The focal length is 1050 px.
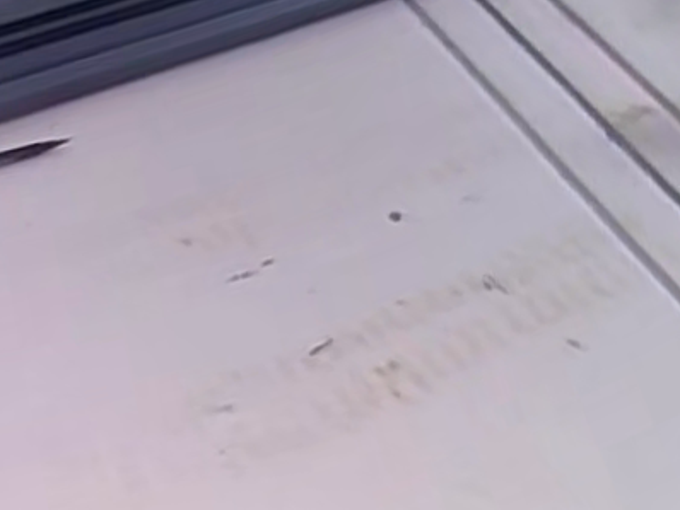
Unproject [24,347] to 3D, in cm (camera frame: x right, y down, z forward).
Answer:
(-19.0, 5.5, 61.4)

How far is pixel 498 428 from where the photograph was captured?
58.9cm

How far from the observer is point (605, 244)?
0.675 meters

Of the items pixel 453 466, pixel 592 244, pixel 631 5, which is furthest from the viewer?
pixel 631 5

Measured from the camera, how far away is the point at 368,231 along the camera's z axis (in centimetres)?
68.6

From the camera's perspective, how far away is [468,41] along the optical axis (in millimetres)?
831

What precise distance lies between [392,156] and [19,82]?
0.271 meters

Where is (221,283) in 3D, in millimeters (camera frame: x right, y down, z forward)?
(-74, 18, 648)

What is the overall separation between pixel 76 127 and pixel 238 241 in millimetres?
154

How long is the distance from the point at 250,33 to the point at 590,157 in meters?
0.268

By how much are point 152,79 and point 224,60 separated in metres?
0.059

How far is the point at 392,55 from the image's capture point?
80.7cm

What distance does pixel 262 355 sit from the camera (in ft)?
2.016

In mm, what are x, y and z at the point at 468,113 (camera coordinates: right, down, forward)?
(91, -101, 763)

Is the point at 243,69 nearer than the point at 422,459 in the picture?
No

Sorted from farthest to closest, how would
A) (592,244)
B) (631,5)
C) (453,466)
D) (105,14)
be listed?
(631,5) > (105,14) > (592,244) > (453,466)

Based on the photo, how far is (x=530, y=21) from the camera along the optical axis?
0.847 m

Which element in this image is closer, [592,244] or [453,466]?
[453,466]

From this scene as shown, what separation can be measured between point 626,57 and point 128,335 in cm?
44.0

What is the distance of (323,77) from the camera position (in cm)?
78.3

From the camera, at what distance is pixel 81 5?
77.9 cm

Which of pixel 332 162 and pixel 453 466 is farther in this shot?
pixel 332 162

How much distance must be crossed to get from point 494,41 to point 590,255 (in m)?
0.232
